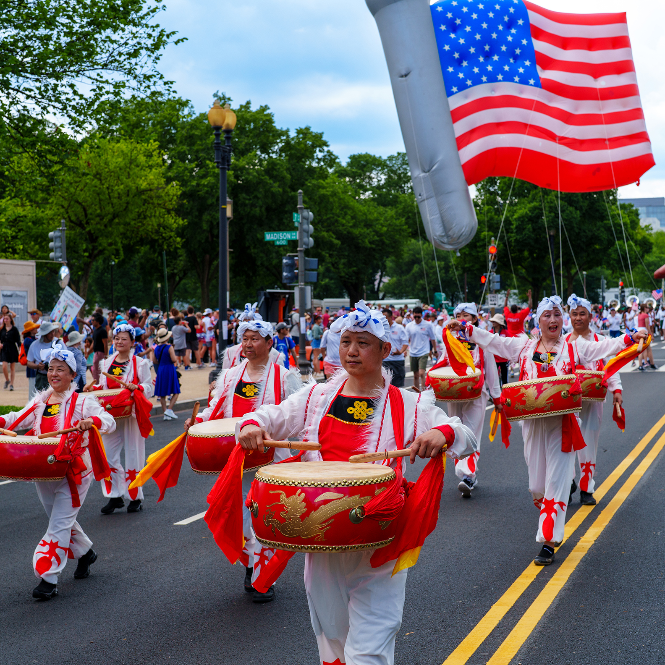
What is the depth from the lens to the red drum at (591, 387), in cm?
687.9
